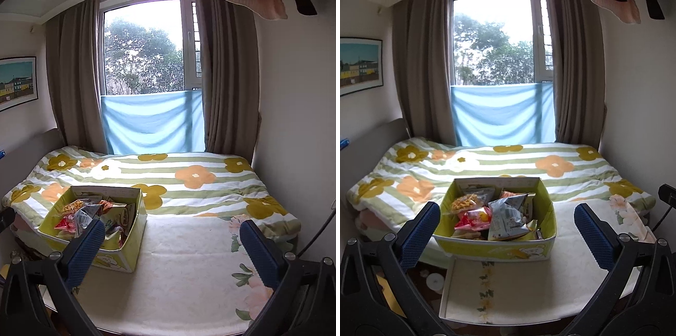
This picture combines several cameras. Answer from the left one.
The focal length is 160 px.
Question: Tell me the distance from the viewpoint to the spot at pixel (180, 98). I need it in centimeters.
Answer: 150.3

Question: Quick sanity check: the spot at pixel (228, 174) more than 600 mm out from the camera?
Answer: Yep

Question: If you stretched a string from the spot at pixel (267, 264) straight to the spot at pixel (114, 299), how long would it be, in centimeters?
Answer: 41.7

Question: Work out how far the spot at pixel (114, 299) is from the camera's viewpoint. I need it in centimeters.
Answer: 29.6

